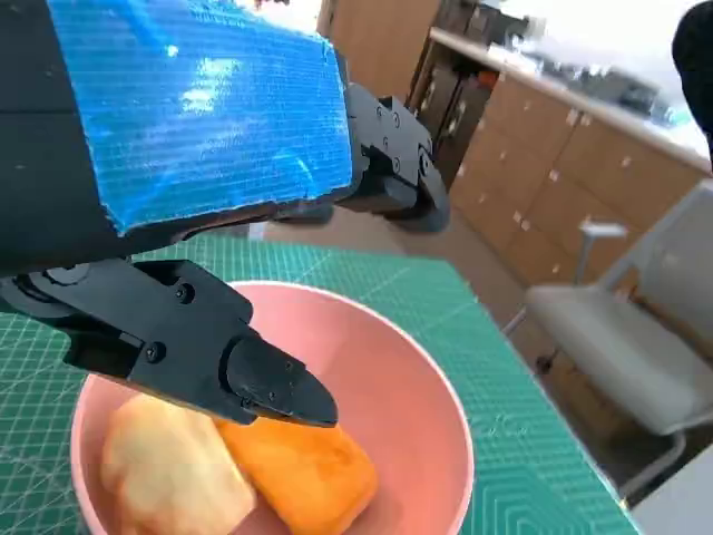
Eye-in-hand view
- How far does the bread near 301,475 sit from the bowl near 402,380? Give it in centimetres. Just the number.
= 9.6
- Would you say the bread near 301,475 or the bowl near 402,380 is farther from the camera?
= bowl
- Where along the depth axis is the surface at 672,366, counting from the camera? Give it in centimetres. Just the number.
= 105.9
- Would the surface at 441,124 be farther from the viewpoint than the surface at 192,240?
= Yes
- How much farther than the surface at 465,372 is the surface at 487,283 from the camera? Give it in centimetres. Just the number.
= 150.4
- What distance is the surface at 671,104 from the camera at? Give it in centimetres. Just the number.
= 169.9
